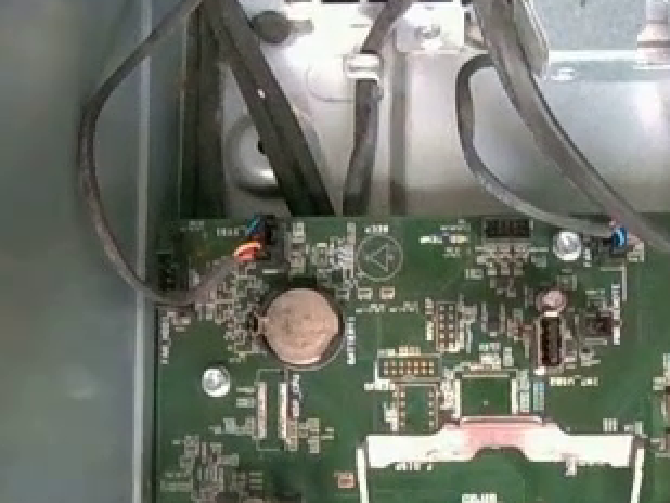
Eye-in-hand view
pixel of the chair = not in the image
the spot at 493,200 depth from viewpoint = 9.7 inches
